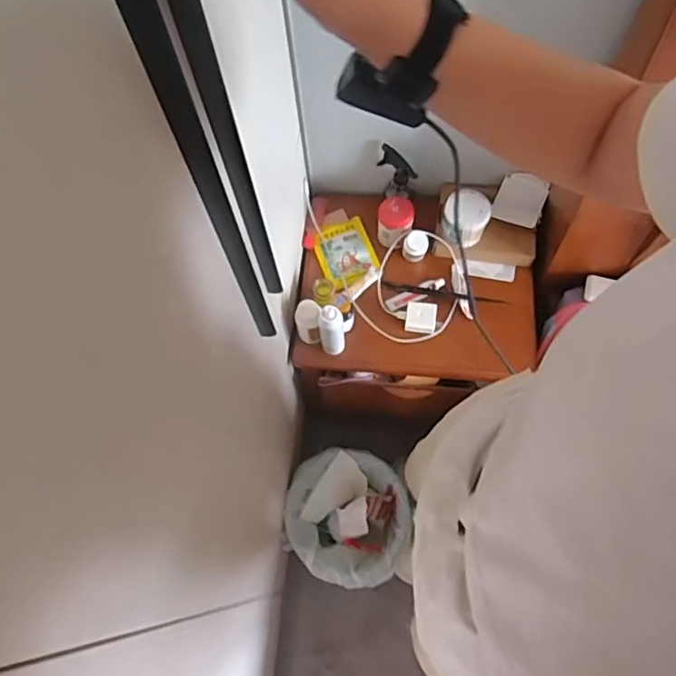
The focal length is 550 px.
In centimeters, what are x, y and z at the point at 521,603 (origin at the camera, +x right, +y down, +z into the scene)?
(8.5, 12.4, 26.1)

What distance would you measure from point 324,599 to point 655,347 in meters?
1.438

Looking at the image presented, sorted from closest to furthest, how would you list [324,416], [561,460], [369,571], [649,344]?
[649,344] < [561,460] < [369,571] < [324,416]

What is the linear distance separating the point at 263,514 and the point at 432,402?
0.499 m

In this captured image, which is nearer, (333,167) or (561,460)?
(561,460)

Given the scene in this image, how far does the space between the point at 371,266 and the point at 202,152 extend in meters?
0.676

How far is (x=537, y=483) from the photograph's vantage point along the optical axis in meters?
0.272

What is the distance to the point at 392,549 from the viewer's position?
1.132 m

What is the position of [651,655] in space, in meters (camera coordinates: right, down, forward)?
(0.103, 0.105, 0.186)

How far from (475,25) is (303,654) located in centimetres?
137.5

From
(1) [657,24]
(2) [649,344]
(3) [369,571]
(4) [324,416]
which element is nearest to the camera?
(2) [649,344]

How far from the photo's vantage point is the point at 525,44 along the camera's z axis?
0.369 m

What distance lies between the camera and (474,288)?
3.598 ft

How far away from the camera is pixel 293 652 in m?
1.323

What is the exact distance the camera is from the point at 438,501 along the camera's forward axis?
1.522ft

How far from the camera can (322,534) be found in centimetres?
122.6

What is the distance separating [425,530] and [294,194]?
808mm

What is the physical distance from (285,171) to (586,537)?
97.2cm

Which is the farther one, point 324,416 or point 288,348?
point 324,416

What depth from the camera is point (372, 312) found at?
107.2 cm

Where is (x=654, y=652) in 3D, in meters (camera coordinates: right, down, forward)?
(0.104, 0.103, 0.185)

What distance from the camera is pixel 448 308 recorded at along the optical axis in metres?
1.062
